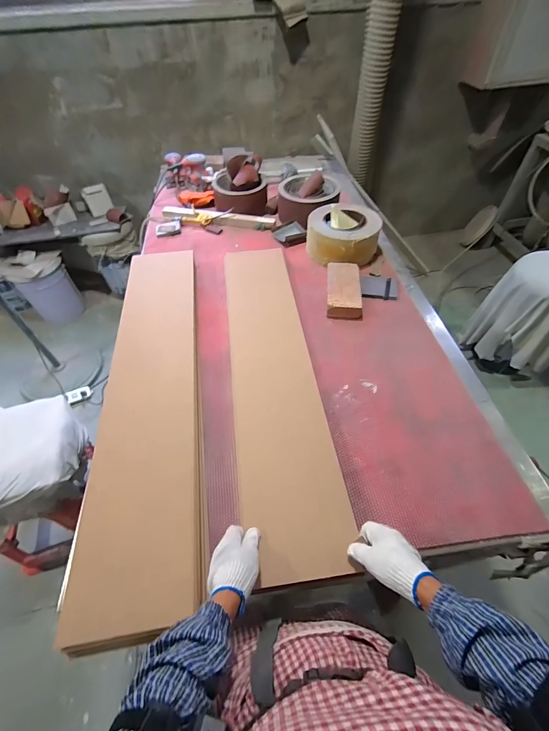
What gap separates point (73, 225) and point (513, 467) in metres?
2.335

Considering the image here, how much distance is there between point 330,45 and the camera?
1.545m

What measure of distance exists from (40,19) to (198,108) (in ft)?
2.281

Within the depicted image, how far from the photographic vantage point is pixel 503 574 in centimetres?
81.7

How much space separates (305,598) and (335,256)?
1279mm

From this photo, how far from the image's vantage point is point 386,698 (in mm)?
260

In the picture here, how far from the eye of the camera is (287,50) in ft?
5.141

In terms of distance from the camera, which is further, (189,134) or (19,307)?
(19,307)

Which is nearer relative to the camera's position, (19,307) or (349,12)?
(349,12)

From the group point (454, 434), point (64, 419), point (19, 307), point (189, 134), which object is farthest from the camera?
point (19, 307)

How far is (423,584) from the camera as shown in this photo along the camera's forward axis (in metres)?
0.435

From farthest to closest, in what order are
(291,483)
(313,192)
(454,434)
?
(313,192) > (454,434) > (291,483)

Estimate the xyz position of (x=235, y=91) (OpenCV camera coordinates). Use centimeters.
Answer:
(-20.5, -143.2, 168.0)

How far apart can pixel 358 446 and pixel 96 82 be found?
2059mm

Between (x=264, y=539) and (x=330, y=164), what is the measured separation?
5.761 ft

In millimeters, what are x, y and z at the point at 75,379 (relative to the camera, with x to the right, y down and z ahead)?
(-1120, 79, 1808)

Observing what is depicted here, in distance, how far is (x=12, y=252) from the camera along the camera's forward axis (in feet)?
6.302

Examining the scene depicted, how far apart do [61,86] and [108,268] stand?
86.5 cm

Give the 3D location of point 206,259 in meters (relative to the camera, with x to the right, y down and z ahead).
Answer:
(-0.248, -0.388, 1.179)

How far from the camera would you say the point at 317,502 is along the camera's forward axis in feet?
2.014

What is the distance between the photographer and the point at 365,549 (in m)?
0.519

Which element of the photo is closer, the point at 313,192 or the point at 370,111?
the point at 313,192

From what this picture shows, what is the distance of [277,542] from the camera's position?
579 millimetres
